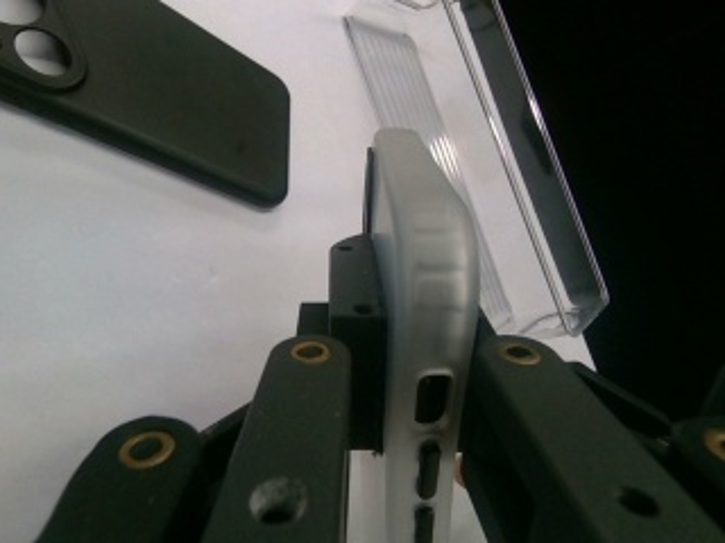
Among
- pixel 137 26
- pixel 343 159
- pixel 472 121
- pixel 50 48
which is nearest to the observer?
pixel 50 48

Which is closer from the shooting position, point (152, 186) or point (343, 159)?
point (152, 186)

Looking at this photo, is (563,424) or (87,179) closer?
(563,424)

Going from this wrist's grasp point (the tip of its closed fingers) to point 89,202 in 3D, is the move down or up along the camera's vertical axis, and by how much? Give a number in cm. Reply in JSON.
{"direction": "up", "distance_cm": 2.7}

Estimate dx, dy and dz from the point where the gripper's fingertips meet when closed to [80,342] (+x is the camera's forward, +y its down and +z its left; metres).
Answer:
(0.047, 0.022, 0.098)

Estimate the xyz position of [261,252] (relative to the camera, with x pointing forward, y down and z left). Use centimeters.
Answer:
(22.9, -0.9, 4.8)

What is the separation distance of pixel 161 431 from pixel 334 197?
228 millimetres

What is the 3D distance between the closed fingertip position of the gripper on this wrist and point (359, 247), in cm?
1.0

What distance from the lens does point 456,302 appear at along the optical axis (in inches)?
3.00

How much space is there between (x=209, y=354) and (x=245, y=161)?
0.090 metres

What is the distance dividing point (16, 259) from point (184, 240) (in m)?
0.062

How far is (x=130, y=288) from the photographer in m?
0.177

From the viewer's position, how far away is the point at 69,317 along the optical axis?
6.23 inches

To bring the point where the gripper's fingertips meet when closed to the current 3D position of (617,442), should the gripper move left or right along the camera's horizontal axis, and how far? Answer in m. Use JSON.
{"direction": "right", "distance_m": 0.027}

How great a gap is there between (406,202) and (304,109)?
22.2cm

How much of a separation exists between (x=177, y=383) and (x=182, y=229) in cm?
6.3

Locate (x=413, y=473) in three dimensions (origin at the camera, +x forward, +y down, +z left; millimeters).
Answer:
(86, 35, -9)

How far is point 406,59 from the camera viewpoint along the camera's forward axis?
0.392 metres

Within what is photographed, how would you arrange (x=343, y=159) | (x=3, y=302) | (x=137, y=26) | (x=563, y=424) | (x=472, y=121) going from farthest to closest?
(x=472, y=121) → (x=343, y=159) → (x=137, y=26) → (x=3, y=302) → (x=563, y=424)

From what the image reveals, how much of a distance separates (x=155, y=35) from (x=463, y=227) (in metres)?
0.191

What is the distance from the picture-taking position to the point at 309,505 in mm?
48

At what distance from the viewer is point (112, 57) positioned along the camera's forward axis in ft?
0.613

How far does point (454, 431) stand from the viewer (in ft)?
0.274

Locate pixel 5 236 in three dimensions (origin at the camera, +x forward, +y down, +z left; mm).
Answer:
(151, -11, 115)

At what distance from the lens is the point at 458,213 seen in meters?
0.079

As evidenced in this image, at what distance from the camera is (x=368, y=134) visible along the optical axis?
0.326 m

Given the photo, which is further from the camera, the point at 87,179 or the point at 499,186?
the point at 499,186
